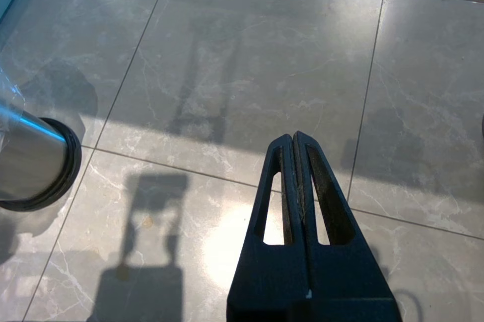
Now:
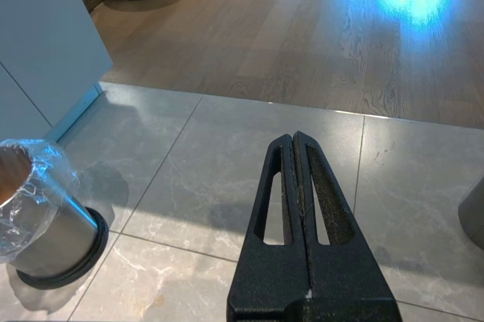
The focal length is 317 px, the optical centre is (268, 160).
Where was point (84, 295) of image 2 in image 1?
[67, 217]
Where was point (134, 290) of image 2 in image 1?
[120, 210]
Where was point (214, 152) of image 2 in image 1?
[194, 45]
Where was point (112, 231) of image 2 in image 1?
[85, 146]
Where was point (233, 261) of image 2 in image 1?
[225, 179]
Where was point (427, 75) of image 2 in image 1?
out of view
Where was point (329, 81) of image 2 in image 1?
out of view
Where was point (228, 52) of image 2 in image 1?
out of view
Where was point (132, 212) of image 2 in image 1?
[104, 123]
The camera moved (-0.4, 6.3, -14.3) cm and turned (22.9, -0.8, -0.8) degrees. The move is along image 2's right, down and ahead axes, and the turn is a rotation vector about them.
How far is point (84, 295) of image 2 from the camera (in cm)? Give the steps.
In image 1: (67, 217)
Lens distortion: small
Corrected for the turn = (67, 217) rotated by (-22.9, 0.8, 0.8) degrees = (38, 362)
Disparity in y = 362 - 295 = 67 px
Pixels from centre = 362 - 160 = 202 px
Depth = (focal length × move down - pixels from centre × move ahead) / disparity = (317 × 6.3 - 202 × (-14.3)) / 67 = (1997.1 - (-2888.6)) / 67 = 4885.7 / 67 = 72.9 cm
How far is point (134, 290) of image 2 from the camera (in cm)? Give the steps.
In image 1: (120, 210)
Lens distortion: small
Corrected for the turn = (120, 210) rotated by (-22.9, 0.8, 0.8) degrees = (100, 353)
Disparity in y = 353 - 290 = 63 px
Pixels from centre = 353 - 160 = 193 px
Depth = (focal length × move down - pixels from centre × move ahead) / disparity = (317 × 6.3 - 193 × (-14.3)) / 63 = (1997.1 - (-2759.9)) / 63 = 4757 / 63 = 75.5 cm
